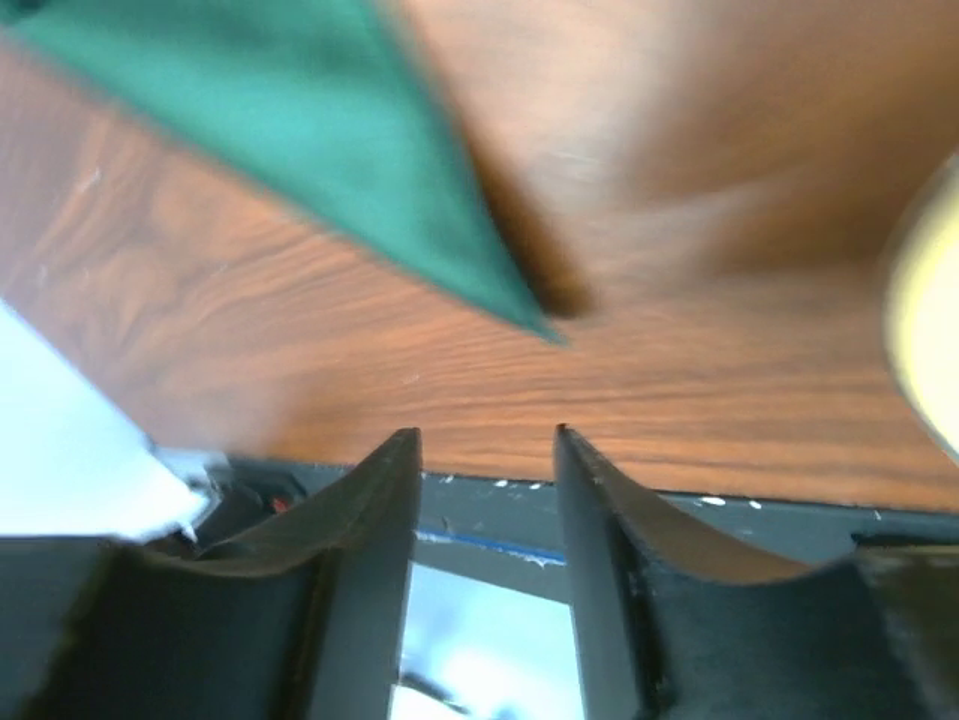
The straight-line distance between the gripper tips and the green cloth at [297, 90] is 12.7 centimetres.
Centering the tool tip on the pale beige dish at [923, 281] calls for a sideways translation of 7.3 centimetres to the right.
